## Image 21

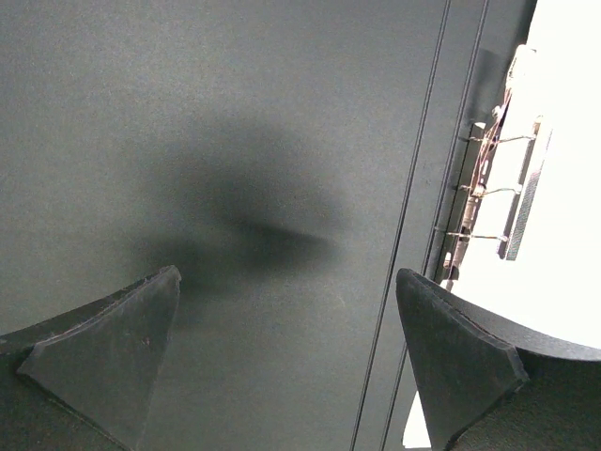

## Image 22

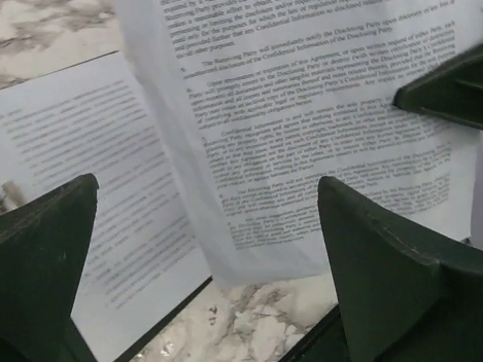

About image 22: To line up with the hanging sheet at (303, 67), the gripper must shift right.
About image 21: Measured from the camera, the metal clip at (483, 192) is 0.184m away.
